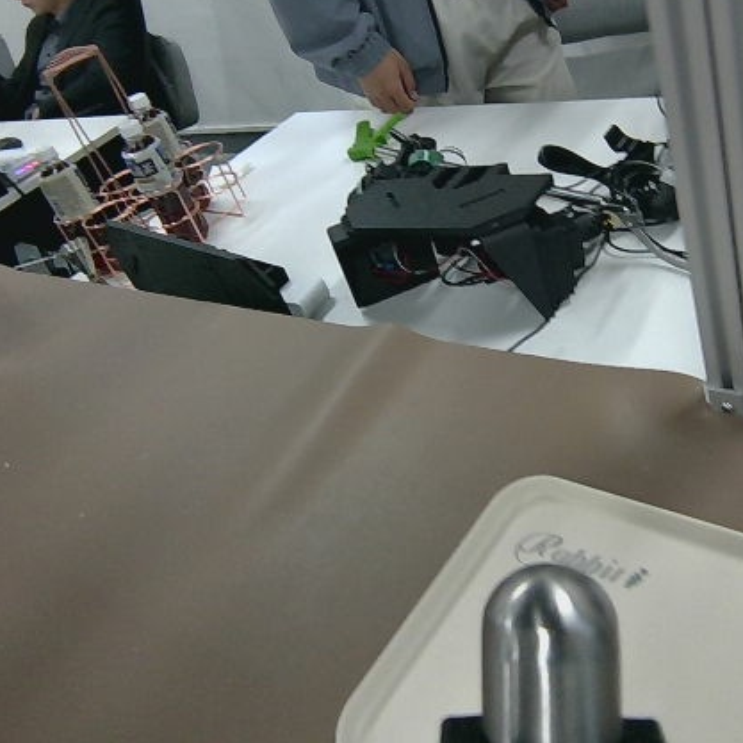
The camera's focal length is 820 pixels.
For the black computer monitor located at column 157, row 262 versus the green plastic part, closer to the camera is the black computer monitor.
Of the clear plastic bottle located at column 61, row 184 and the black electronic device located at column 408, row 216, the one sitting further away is the clear plastic bottle.
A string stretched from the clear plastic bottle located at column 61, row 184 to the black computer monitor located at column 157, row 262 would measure 31 cm.
